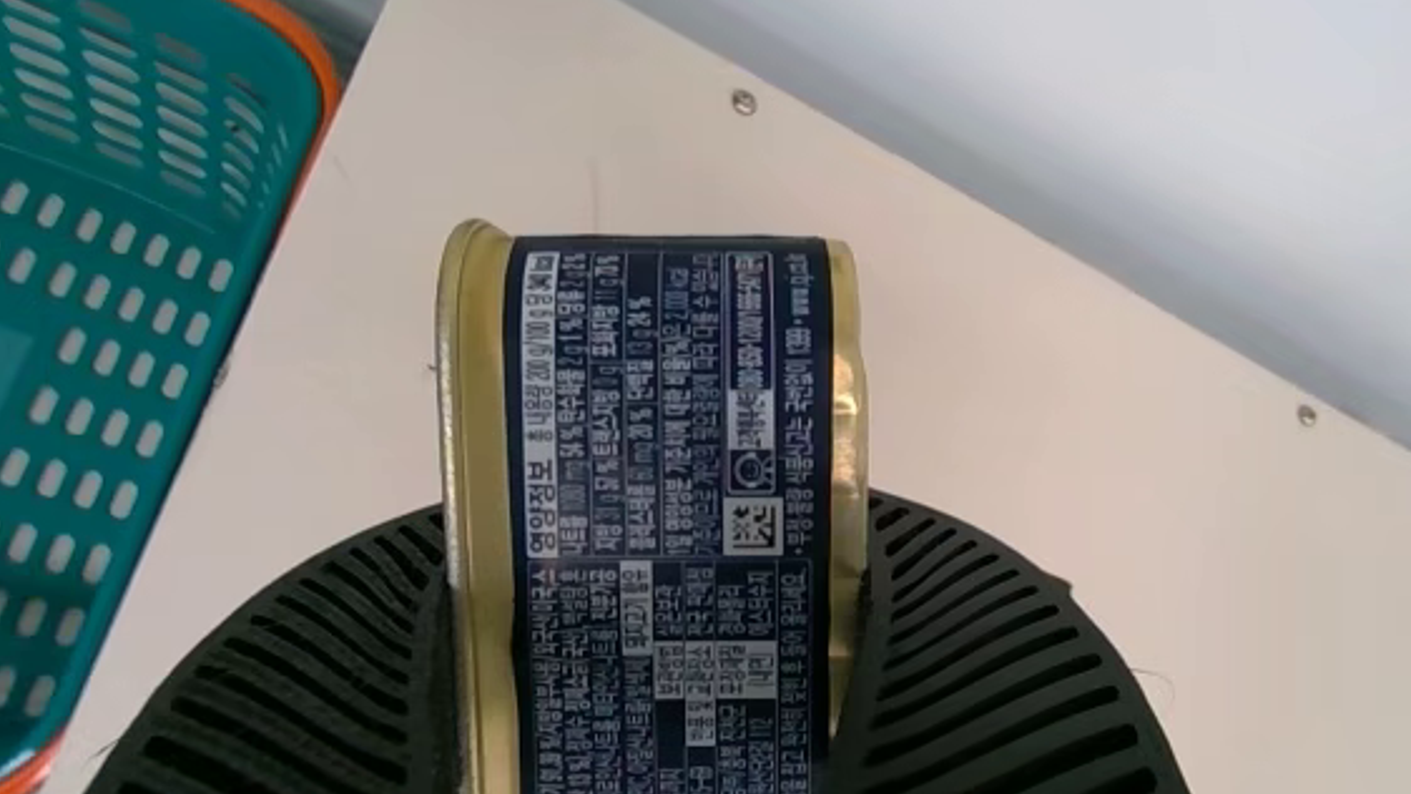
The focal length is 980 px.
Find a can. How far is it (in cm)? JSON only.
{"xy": [651, 400], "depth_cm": 11.0}
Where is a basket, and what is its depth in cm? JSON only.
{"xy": [126, 106], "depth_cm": 49.2}
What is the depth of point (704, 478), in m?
0.110
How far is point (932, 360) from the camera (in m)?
0.550
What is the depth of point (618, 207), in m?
0.475
